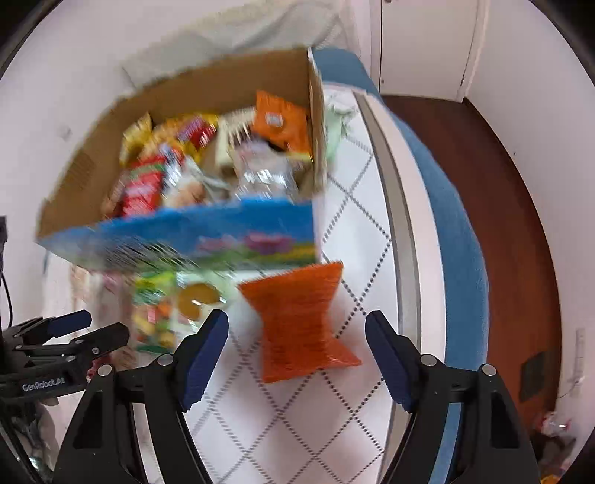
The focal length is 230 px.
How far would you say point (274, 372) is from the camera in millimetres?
173

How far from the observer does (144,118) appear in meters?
0.261

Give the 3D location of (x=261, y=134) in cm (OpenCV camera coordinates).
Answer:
(-3.6, -12.2, 21.6)

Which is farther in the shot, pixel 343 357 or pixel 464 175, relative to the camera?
pixel 464 175

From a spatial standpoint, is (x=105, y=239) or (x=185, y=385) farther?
(x=105, y=239)

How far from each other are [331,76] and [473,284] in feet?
3.579

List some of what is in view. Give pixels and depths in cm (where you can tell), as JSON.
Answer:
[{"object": "white door", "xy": [428, 45]}, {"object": "blue bed sheet", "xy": [446, 209], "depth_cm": 19.4}, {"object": "orange packet", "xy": [301, 324], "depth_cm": 16.5}, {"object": "box", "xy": [208, 89], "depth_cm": 24.4}]

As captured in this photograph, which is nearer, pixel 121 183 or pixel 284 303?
pixel 284 303

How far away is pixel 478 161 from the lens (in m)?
1.092

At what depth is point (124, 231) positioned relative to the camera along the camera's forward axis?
0.122m

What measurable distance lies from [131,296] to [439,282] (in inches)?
13.15

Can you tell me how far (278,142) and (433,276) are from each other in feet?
0.651

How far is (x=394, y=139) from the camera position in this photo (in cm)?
23.0

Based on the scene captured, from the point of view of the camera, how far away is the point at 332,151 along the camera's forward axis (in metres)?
0.239

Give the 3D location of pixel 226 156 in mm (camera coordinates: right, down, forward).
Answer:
(-75, -104, 227)

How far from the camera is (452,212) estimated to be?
193 mm

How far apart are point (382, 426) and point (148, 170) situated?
0.373m

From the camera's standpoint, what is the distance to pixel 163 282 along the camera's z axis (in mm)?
210
